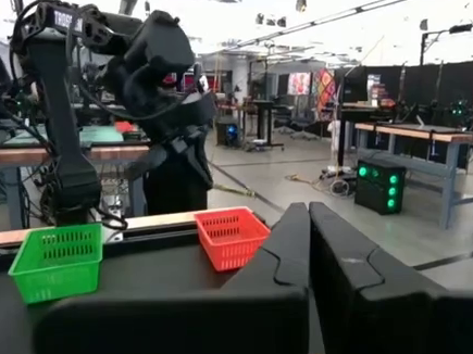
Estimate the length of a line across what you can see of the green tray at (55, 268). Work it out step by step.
True size ≈ 14.5 cm
Edge pixels: (8, 270), (101, 257)
Size in pixels = √((101 - 8)² + (270 - 257)²) = 94 px
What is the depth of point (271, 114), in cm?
552.7
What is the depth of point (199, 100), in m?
0.442
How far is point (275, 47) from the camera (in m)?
5.386
